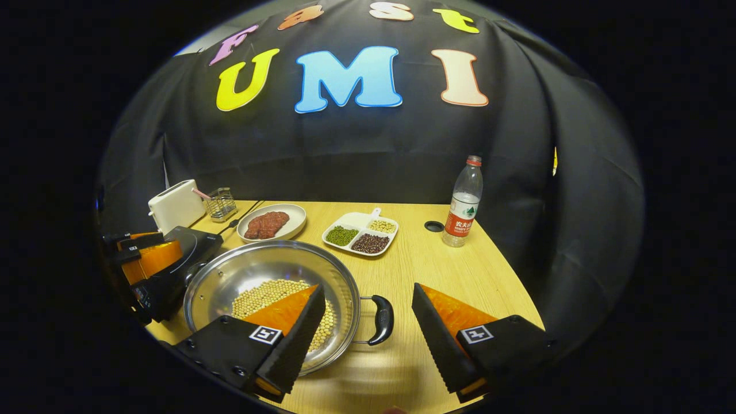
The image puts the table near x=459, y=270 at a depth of thirty-four centimetres.
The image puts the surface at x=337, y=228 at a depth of forty-eight centimetres.
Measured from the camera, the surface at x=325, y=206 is sixty-four centimetres away.
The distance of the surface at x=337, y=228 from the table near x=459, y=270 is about thirty-two centimetres.
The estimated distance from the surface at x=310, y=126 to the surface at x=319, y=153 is twelve centimetres.
